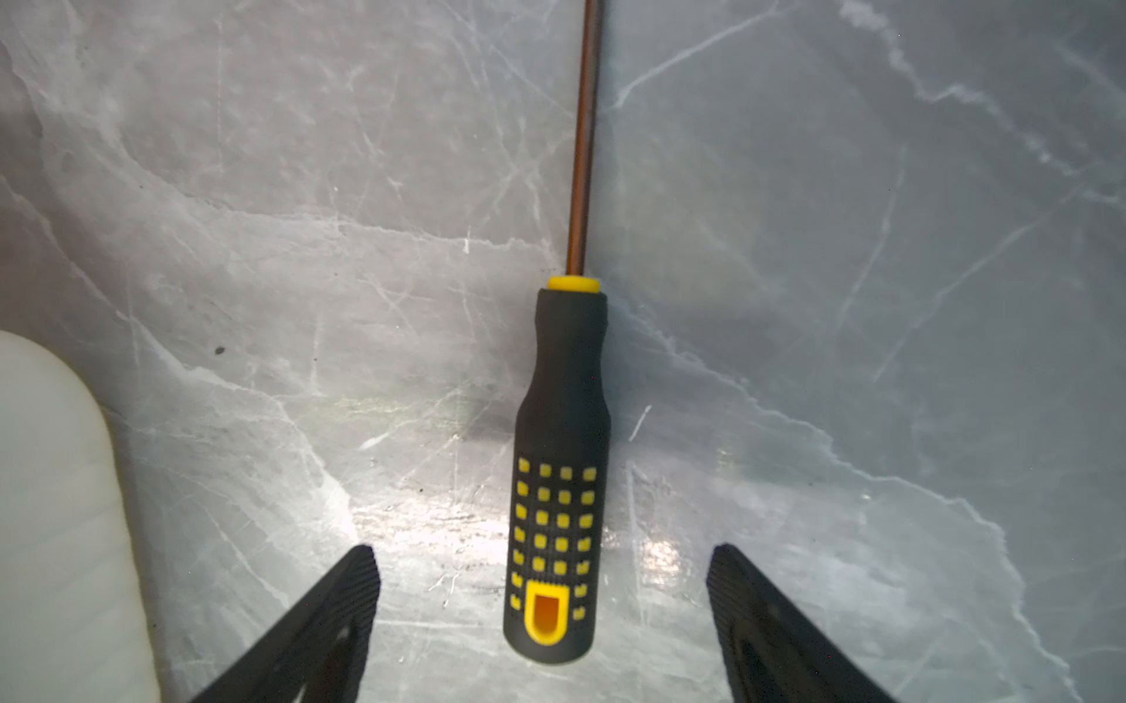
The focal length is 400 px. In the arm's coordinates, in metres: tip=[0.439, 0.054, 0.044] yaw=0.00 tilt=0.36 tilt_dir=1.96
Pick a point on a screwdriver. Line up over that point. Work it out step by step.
Screwdriver: pixel (560, 445)
Going straight down, the gripper lands at: (549, 556)
Gap right in the picture ≈ 0.003 m
Gap up in the picture ≈ 0.026 m
Picture right, in the arm's axes = (cos(yaw), sin(yaw)) = (cos(0.00), sin(0.00)) = (1.000, 0.000)
Picture up, in the arm's axes = (-sin(yaw), cos(yaw)) = (0.000, 1.000)
Move = gap right · picture right + gap up · picture up = 0.003 · (1.000, 0.000) + 0.026 · (0.000, 1.000) = (0.003, 0.026) m
Goal = tip + move = (0.439, 0.054) + (0.003, 0.026) = (0.442, 0.080) m
Length of the move = √(0.003² + 0.026²) = 0.026 m
Lined up already (within 0.02 m)? 0.026 ≥ 0.02, so no
